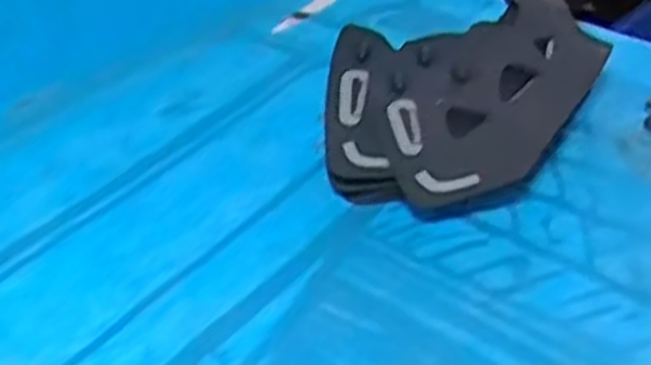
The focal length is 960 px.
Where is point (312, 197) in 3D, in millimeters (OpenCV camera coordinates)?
(-8, 9, 564)

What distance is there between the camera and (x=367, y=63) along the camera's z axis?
600mm

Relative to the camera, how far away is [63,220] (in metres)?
0.585

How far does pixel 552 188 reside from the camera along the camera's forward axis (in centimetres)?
55.4

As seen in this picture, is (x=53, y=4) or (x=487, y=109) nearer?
(x=487, y=109)

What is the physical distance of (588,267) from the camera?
19.35 inches

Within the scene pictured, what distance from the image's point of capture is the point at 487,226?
528 millimetres

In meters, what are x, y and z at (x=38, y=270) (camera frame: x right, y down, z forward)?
(-0.161, 0.050, 0.551)

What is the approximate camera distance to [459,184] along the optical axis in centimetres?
53.4

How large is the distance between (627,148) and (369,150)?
15.7 cm

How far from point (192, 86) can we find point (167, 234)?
183mm

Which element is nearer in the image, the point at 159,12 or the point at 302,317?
the point at 302,317

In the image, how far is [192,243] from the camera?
1.812ft

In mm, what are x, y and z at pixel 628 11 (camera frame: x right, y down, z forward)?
(454, -257, 1417)

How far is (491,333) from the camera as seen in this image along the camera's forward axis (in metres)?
0.458

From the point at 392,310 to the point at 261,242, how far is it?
96 millimetres

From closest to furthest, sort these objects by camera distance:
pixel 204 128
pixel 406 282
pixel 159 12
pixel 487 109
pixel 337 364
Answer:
pixel 337 364
pixel 406 282
pixel 487 109
pixel 204 128
pixel 159 12

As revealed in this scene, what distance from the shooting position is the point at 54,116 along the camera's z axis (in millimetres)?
726

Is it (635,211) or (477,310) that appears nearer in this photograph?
(477,310)

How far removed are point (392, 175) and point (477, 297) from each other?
0.328ft

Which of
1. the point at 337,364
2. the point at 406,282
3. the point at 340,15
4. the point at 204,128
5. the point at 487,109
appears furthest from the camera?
the point at 340,15

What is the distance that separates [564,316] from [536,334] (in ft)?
0.063

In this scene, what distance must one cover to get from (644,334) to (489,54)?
0.761ft
